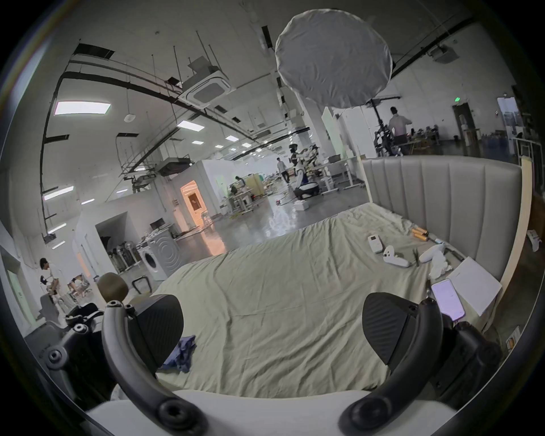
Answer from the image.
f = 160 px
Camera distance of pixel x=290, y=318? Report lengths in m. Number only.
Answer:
0.505
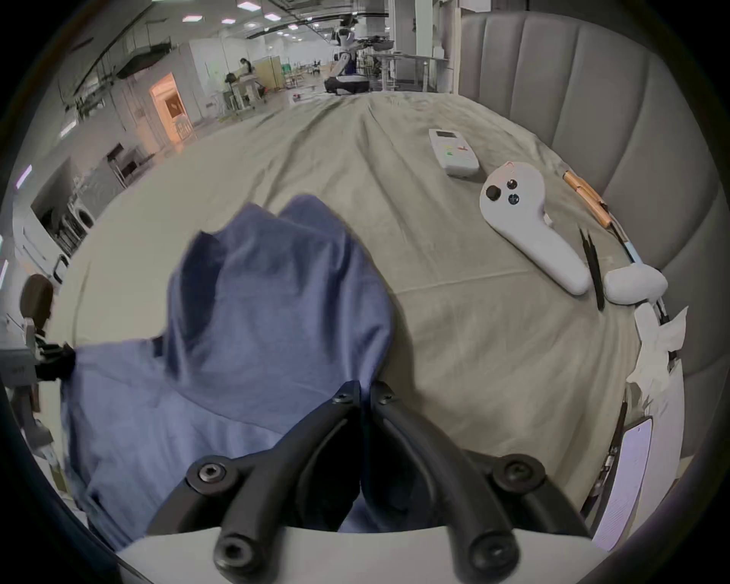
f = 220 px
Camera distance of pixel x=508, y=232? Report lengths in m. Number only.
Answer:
0.143
